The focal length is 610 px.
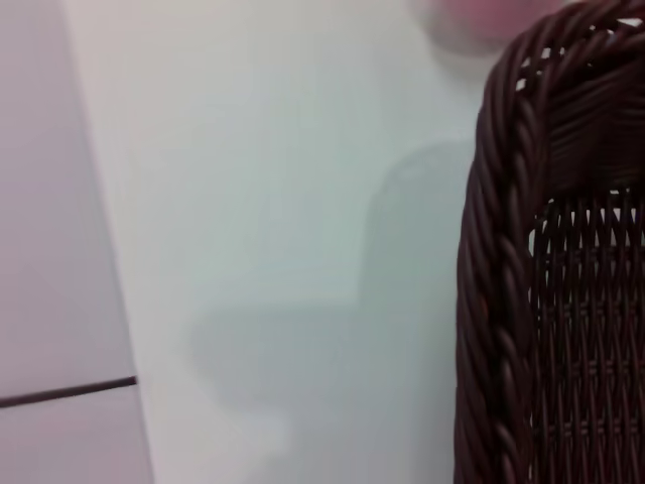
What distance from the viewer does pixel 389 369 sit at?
0.324 m

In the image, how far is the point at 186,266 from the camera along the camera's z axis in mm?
327

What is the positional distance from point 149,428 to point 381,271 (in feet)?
0.478

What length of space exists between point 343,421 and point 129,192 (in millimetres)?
168

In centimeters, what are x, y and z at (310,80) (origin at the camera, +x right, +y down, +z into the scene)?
(-0.3, -9.4, 35.0)

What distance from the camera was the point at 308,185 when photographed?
1.115 ft

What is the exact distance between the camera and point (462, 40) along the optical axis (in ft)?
1.175

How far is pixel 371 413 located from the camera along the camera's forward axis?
1.051 ft

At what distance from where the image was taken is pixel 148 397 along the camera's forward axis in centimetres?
32.0

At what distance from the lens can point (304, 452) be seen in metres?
0.314

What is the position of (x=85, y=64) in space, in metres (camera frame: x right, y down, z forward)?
(-0.127, -0.099, 0.341)

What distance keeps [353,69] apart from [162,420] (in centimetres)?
21.9

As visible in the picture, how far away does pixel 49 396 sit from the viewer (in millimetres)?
284

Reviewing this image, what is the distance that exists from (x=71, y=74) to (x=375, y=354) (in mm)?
224

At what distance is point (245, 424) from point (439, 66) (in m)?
0.226

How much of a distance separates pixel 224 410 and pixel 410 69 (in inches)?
8.48

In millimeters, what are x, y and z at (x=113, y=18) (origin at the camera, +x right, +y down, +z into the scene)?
(-112, -125, 343)

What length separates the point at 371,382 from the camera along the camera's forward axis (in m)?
0.323
